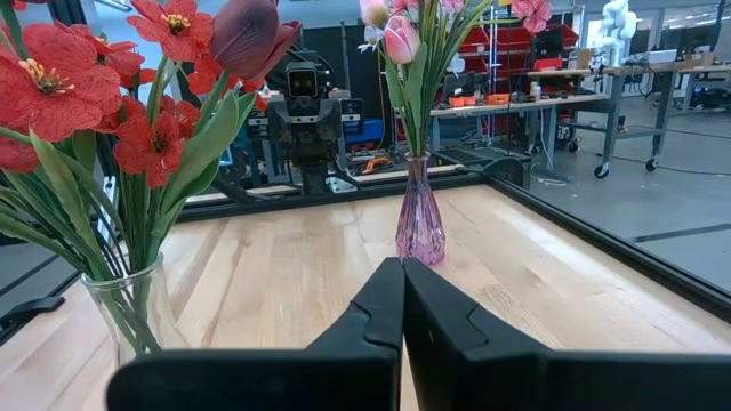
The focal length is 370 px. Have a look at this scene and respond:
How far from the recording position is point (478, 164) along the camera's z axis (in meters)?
0.835

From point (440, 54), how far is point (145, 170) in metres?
0.286

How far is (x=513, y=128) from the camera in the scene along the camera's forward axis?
13.207 feet

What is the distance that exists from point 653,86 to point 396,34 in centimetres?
401.3

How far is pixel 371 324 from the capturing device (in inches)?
2.54

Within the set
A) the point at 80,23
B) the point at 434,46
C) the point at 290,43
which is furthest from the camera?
the point at 80,23

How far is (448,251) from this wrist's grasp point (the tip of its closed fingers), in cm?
42.1

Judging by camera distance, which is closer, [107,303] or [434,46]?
[107,303]

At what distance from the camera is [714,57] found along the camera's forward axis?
4355 mm

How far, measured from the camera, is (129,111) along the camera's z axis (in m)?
0.182

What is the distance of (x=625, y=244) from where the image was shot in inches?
18.32

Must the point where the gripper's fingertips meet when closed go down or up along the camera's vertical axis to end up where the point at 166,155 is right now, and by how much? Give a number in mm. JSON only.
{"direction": "up", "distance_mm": 46}

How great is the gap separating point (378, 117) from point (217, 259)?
4.108 meters

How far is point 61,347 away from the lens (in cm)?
38.4

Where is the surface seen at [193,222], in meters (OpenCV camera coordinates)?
(-0.336, 0.027, 0.714)

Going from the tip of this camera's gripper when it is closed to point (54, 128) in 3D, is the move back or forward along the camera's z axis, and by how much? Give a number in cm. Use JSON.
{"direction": "forward", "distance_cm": 4.1}

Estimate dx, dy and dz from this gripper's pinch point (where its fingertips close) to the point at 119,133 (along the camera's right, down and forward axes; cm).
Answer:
(-13.4, -5.6, 7.3)

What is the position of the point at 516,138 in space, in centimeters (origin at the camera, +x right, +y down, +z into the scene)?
(166.8, -77.2, 405.5)

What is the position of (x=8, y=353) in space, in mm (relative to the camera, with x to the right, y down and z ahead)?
(-375, 152, 383)

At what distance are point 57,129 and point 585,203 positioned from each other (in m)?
3.086

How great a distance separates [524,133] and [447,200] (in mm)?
3737

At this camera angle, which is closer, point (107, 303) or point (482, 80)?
point (107, 303)

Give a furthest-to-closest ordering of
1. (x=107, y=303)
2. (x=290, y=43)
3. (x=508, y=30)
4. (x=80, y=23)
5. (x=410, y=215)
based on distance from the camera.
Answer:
(x=508, y=30) → (x=80, y=23) → (x=410, y=215) → (x=107, y=303) → (x=290, y=43)

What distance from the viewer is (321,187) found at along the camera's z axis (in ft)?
2.463

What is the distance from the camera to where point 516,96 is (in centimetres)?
323.9

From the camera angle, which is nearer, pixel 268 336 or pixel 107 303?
pixel 107 303
